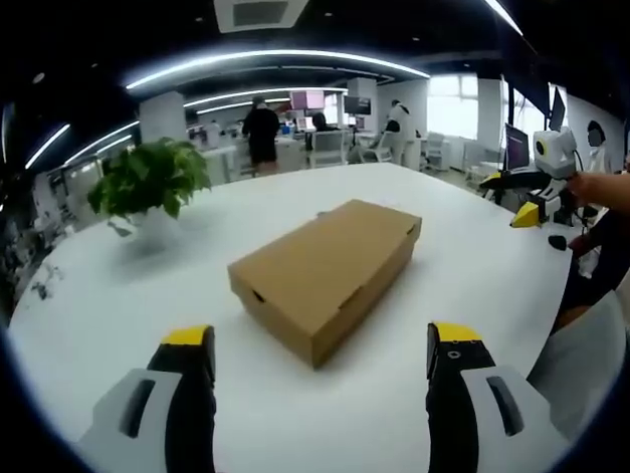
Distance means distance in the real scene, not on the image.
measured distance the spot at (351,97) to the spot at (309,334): 403.0 cm.
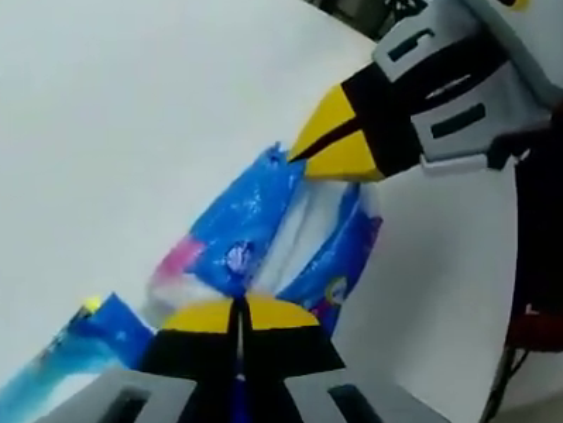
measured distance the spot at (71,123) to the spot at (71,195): 6.7 cm.
